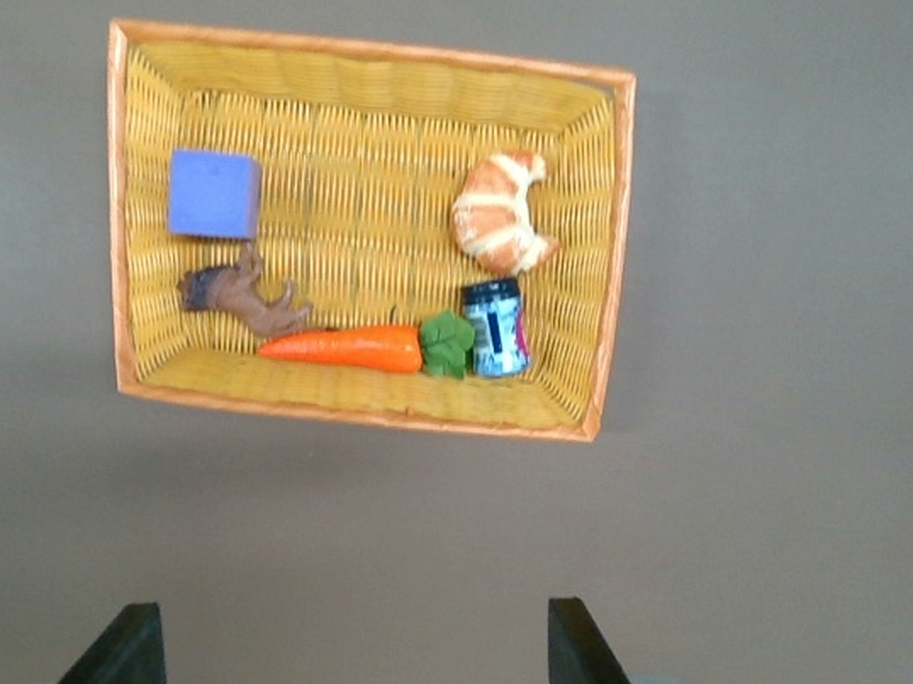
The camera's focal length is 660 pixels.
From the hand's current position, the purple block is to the left.
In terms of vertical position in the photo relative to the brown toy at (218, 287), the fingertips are further down.
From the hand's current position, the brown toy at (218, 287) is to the left.
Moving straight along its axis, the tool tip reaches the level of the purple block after 0.354 m.
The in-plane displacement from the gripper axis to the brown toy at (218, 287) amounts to 0.136 m left and 0.084 m up.
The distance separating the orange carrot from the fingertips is 0.394 m.
